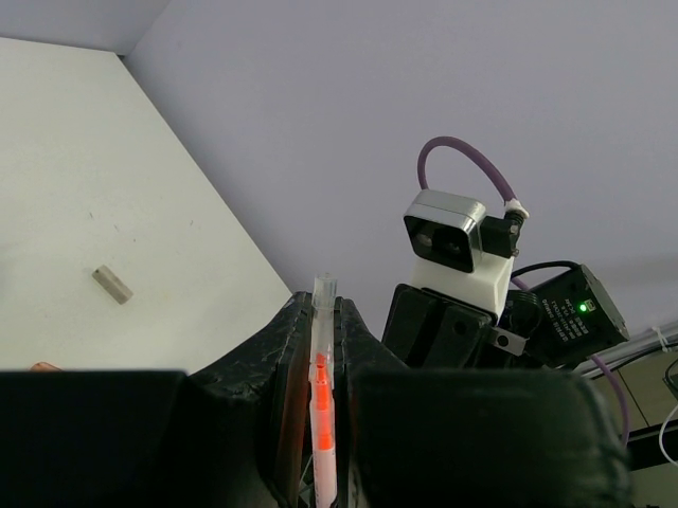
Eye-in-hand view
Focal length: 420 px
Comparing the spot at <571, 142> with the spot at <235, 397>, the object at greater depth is the spot at <571, 142>.
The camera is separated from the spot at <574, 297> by twenty-seven centimetres.
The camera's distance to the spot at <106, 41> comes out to seventy-seven centimetres.
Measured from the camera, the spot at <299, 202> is eighty-five centimetres away.
